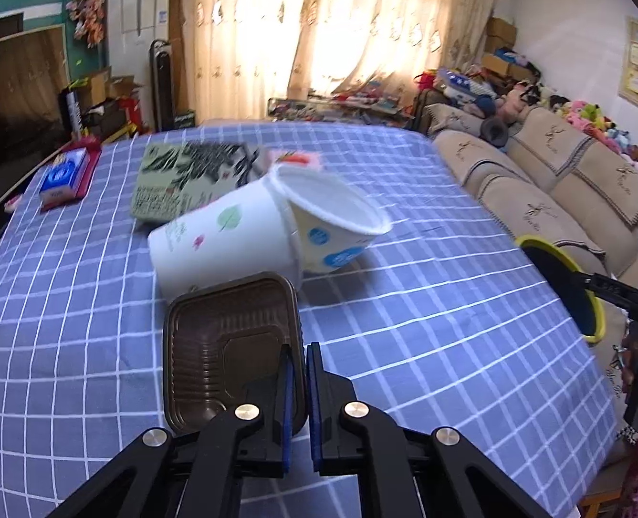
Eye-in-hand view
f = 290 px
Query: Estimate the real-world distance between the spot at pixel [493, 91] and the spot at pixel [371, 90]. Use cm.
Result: Roughly 115.0 centimeters.
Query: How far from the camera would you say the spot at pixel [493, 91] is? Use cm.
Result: Roughly 192.9 centimeters.
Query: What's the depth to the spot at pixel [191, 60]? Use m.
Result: Roughly 2.081 meters.
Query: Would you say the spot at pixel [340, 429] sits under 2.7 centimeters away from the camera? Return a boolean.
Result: False
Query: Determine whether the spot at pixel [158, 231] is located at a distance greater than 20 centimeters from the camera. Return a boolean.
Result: False
